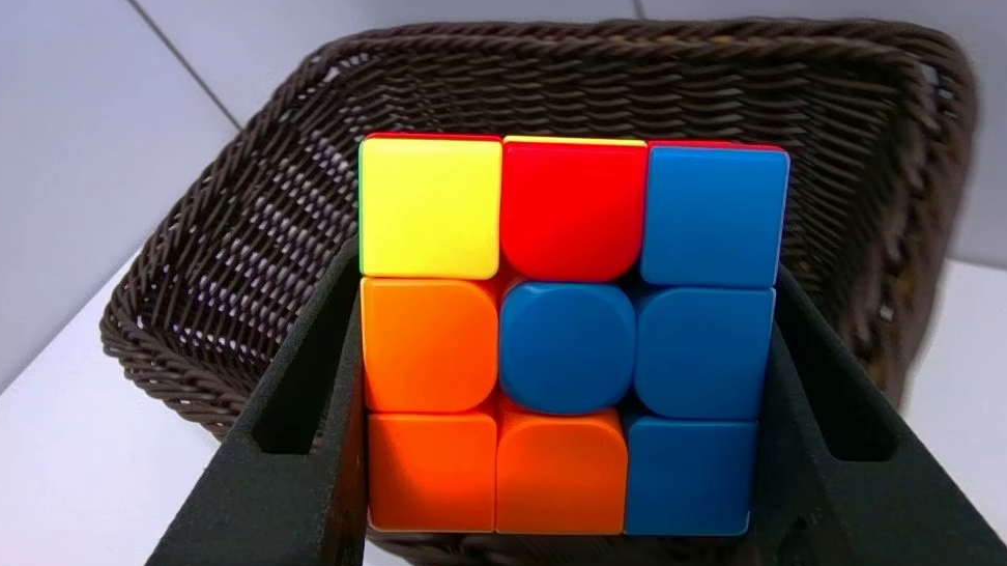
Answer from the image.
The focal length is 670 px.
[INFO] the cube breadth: 1.9 cm
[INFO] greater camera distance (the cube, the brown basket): the brown basket
